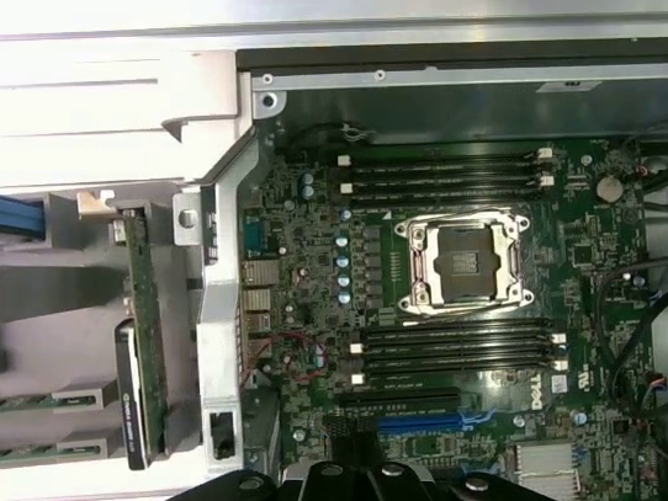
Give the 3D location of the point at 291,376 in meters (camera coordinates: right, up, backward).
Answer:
(-0.032, -0.093, -0.360)

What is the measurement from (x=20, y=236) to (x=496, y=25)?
0.39m

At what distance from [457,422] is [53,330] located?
31.0cm

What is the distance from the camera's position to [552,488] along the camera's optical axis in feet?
1.17

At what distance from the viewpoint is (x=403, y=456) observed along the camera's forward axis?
0.36 metres

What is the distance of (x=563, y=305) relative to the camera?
0.37 metres

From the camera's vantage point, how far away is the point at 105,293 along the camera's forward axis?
0.36 metres

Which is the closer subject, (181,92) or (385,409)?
(181,92)

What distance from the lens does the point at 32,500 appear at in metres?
0.37

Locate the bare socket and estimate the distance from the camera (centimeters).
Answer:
(465, 261), 36.5 centimeters

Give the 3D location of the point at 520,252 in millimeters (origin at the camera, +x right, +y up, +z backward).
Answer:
(141, -2, -368)

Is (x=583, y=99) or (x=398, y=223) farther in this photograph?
(x=398, y=223)

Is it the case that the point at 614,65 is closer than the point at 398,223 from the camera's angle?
Yes

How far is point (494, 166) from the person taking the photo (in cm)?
36.7

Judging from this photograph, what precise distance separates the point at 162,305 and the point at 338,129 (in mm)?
189

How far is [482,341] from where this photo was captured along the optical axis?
0.36 metres

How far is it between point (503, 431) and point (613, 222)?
18.1 centimetres

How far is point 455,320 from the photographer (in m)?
0.36
